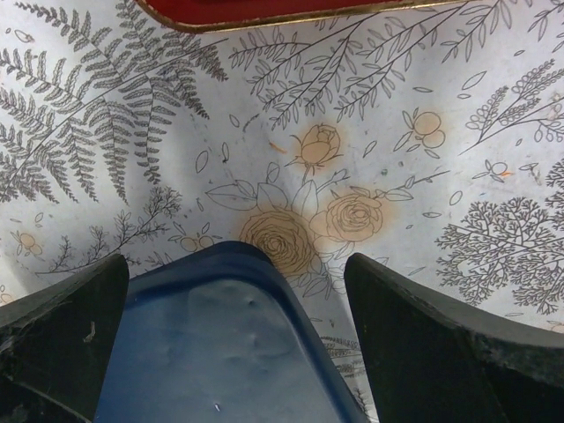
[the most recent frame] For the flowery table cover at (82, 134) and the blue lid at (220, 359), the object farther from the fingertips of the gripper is the flowery table cover.
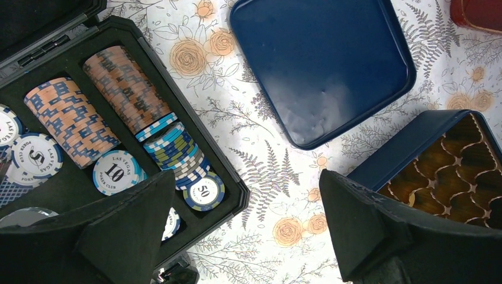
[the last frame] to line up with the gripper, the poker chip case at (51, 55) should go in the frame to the right.
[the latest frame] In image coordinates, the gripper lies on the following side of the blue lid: left.
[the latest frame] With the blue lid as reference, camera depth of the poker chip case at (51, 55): closer.
